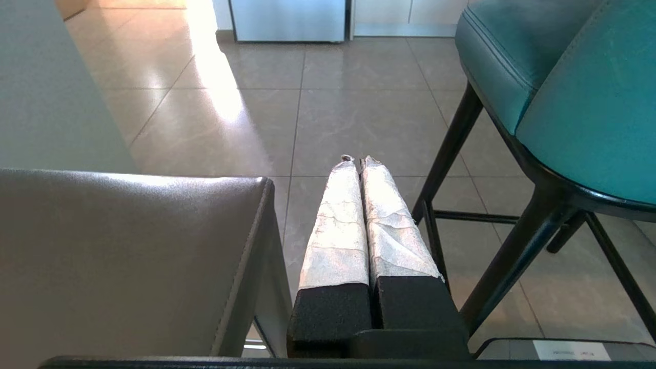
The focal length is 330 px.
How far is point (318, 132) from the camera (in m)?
1.29
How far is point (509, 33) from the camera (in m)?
0.40
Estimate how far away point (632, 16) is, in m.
0.21
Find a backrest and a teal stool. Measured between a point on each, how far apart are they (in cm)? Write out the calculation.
Backrest: at (586, 129), depth ≈ 27.0 cm
Teal stool: at (597, 113), depth ≈ 25.7 cm
Gap in the image plane ≈ 1.1 cm
Depth gap = 27.0 − 25.7 = 1.3 cm
Straight-line distance = √(gap in the image plane² + depth gap²) = √(1.1² + 1.3²) = 1.7 cm
